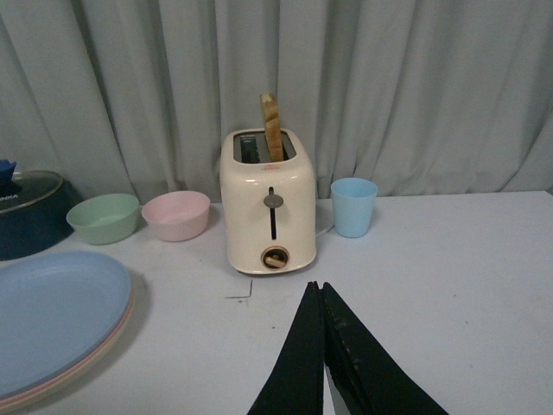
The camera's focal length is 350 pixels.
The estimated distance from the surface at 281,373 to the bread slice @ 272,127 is forty-four centimetres.
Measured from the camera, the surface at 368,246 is fifty-seven centimetres away.
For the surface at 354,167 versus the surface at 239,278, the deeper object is the surface at 354,167.
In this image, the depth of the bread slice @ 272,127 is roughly forty-eight centimetres.
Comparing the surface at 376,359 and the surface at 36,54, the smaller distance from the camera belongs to the surface at 376,359.
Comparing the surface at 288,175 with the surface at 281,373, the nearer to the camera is the surface at 281,373.
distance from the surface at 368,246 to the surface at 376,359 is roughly fifty-two centimetres
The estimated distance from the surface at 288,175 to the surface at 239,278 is seventeen centimetres.
